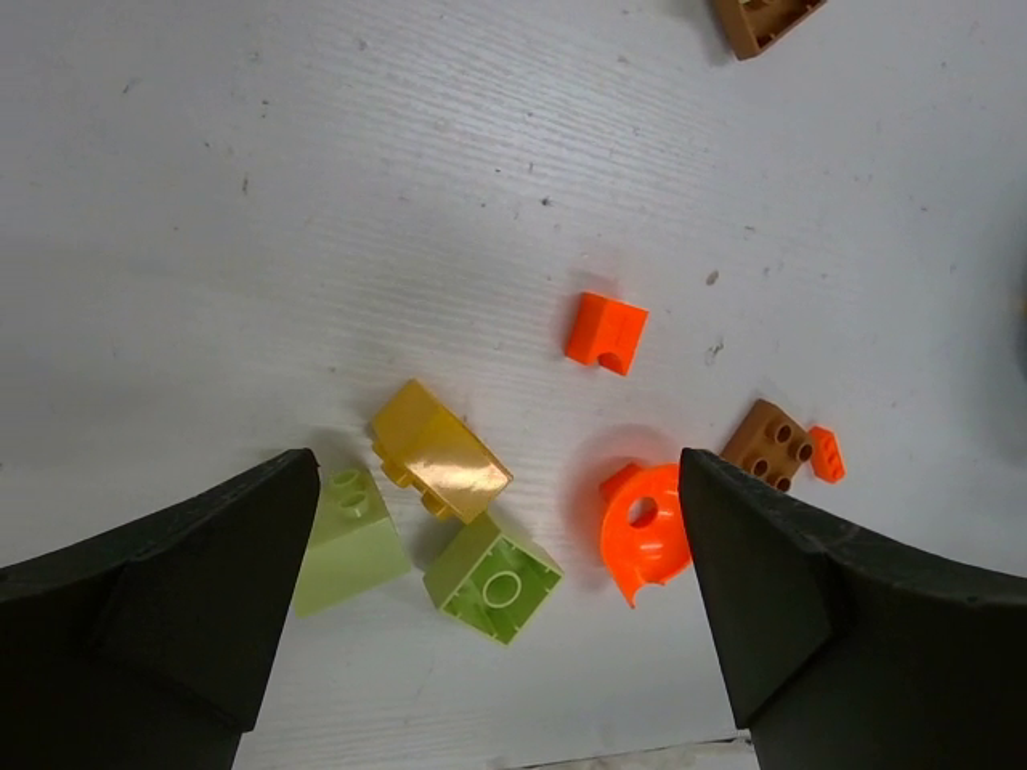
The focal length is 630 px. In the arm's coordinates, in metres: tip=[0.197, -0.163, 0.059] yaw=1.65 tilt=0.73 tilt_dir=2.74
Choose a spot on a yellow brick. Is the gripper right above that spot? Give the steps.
Yellow brick: at (442, 472)
Where the gripper would land: (464, 435)
Offset right in the image ≈ -0.007 m
Offset up in the image ≈ -0.009 m
Image right, in the arm's axes = (cos(yaw), sin(yaw)) = (cos(1.65), sin(1.65)) = (-0.079, 0.997)
Image up, in the arm's axes = (-sin(yaw), cos(yaw)) = (-0.997, -0.079)
Move = offset right * image right + offset up * image up = -0.007 * (-0.079, 0.997) + (-0.009) * (-0.997, -0.079) = (0.010, -0.006) m
New position = tip + move = (0.197, -0.163) + (0.010, -0.006) = (0.207, -0.169) m
Length of the move = sqrt(0.010^2 + (-0.006)^2) = 0.012 m
Lined up (within 0.02 m)? 0.012 < 0.02, so yes
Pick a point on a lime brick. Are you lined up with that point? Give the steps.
Lime brick: at (352, 541)
Where the gripper would land: (464, 435)
Offset right in the image ≈ -0.032 m
Offset up in the image ≈ -0.025 m
Image right, in the arm's axes = (cos(yaw), sin(yaw)) = (cos(1.65), sin(1.65)) = (-0.079, 0.997)
Image up, in the arm's axes = (-sin(yaw), cos(yaw)) = (-0.997, -0.079)
Move = offset right * image right + offset up * image up = -0.032 * (-0.079, 0.997) + (-0.025) * (-0.997, -0.079) = (0.027, -0.030) m
New position = tip + move = (0.197, -0.163) + (0.027, -0.030) = (0.224, -0.193) m
Length of the move = sqrt(0.027^2 + (-0.030)^2) = 0.040 m
Lined up (within 0.02 m)? 0.040 >= 0.02, so no
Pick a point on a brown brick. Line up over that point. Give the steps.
Brown brick: at (775, 445)
Where the gripper would land: (464, 435)
Offset right in the image ≈ 0.133 m
Offset up in the image ≈ -0.029 m
Image right, in the arm's axes = (cos(yaw), sin(yaw)) = (cos(1.65), sin(1.65)) = (-0.079, 0.997)
Image up, in the arm's axes = (-sin(yaw), cos(yaw)) = (-0.997, -0.079)
Move = offset right * image right + offset up * image up = 0.133 * (-0.079, 0.997) + (-0.029) * (-0.997, -0.079) = (0.018, 0.135) m
New position = tip + move = (0.197, -0.163) + (0.018, 0.135) = (0.215, -0.028) m
Length of the move = sqrt(0.018^2 + 0.135^2) = 0.136 m
Lined up before moving (within 0.02 m)? 0.136 >= 0.02, so no
